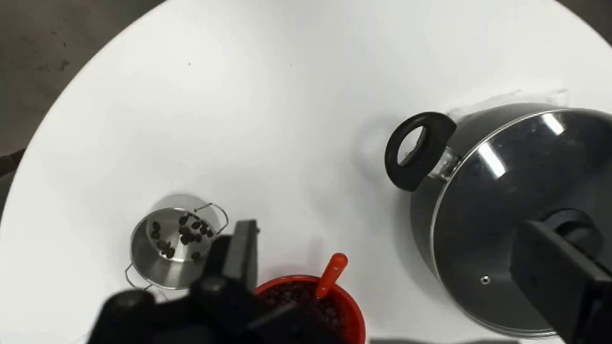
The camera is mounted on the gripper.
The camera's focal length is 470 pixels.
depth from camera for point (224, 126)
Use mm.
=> Looks like 538 millimeters.
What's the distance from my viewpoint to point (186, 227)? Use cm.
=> About 55.5 centimeters from the camera.
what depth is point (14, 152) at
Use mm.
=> Maybe 1201 millimeters.
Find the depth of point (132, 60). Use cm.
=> Point (132, 60) sits about 51.3 centimeters away.
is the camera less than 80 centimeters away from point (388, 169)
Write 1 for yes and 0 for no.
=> 1
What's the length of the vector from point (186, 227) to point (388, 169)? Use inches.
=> Around 10.0 inches.
